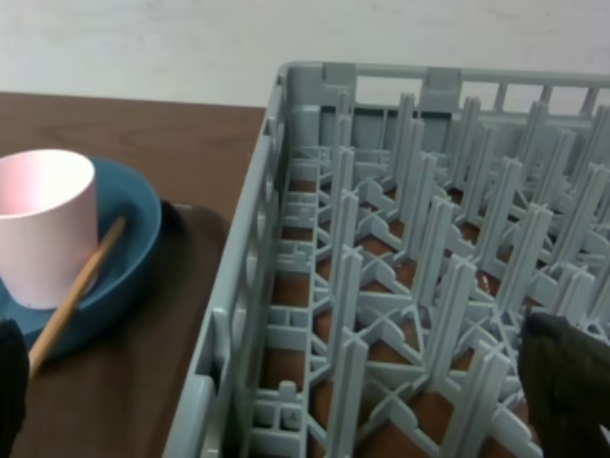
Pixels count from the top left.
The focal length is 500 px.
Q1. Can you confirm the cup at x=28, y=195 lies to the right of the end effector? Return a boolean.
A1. false

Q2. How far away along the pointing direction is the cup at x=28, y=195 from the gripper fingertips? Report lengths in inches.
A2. 8.5

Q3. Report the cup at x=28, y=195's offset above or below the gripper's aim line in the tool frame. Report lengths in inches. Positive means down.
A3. 2.9

